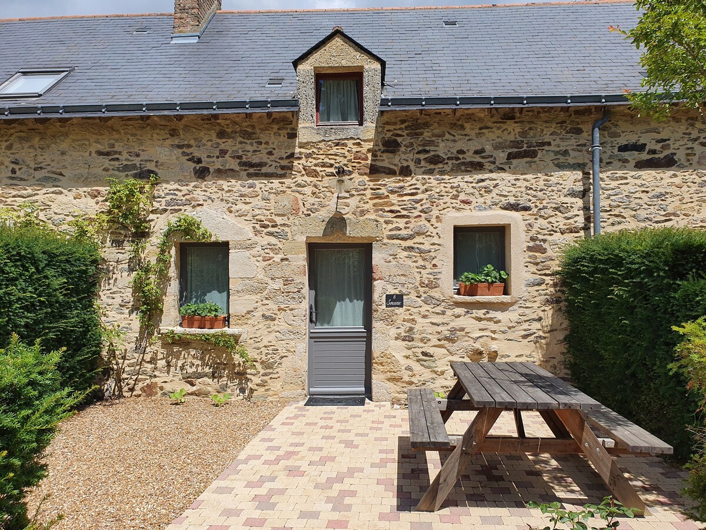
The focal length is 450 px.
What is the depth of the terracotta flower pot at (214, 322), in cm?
603.9
